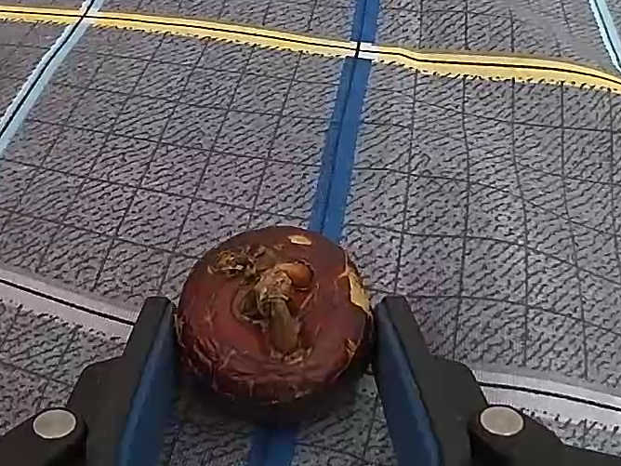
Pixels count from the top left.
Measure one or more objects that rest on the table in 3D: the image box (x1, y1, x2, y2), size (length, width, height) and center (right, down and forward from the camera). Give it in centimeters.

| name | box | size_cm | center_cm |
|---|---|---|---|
| small brown round nut | [177, 226, 370, 421] | [3.8, 3.6, 2.8] | [-0.8, 2.0, 11.5] |

